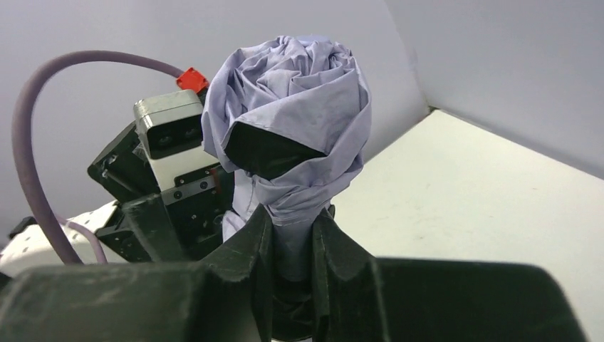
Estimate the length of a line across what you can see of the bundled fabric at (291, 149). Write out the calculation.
Real size ≈ 5.9 cm
Opposite edges: (205, 106), (350, 180)
Size in pixels = √((350 − 205)² + (180 − 106)²) = 163 px
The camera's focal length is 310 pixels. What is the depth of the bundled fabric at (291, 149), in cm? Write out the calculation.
Distance = focal length × real size ÷ size in pixels = 310 × 5.9 ÷ 163 = 11.2 cm
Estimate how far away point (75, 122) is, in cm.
61.8
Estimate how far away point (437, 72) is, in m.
0.748
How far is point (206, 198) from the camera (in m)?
0.231
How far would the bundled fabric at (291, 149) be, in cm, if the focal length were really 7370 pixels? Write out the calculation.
Distance = focal length × real size ÷ size in pixels = 7370 × 5.9 ÷ 163 = 266.8 cm
